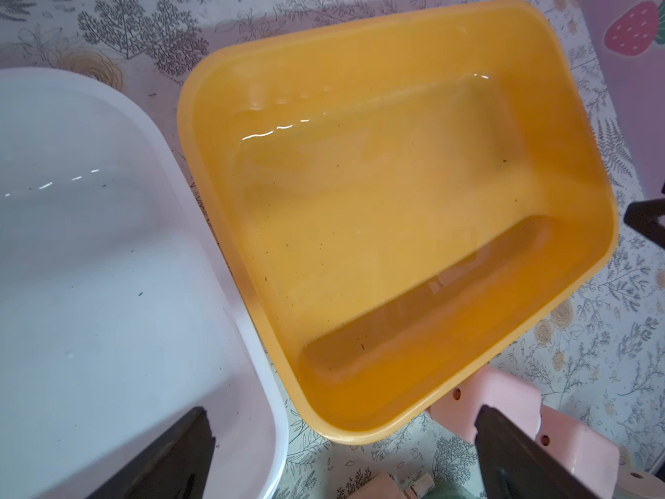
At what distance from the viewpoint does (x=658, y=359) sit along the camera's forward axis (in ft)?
1.161

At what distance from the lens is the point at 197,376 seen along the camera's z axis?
0.209 metres

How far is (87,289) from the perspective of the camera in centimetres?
19.7

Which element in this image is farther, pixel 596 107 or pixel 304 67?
pixel 596 107

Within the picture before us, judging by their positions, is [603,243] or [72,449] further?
[603,243]

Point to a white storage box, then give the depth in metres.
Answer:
(87, 259), 0.199 metres

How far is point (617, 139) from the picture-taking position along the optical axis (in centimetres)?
37.3

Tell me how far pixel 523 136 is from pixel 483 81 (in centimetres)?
7.5

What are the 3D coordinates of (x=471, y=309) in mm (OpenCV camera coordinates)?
(137, 56, 264)

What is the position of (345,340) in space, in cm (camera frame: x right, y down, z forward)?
(1.2, 7.4, 23.9)

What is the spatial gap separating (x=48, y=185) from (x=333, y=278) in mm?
205

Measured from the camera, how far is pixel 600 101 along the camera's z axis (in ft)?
1.213

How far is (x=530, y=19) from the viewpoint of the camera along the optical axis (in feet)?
0.838

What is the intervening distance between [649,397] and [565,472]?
484 mm

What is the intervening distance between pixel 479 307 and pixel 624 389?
0.267 m

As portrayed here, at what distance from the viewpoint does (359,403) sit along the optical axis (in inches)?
7.74

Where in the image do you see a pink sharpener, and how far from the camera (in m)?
[507, 401], 0.194 m

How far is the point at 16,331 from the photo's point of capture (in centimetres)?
18.5

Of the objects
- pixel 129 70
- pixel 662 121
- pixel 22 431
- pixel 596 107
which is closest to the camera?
pixel 22 431
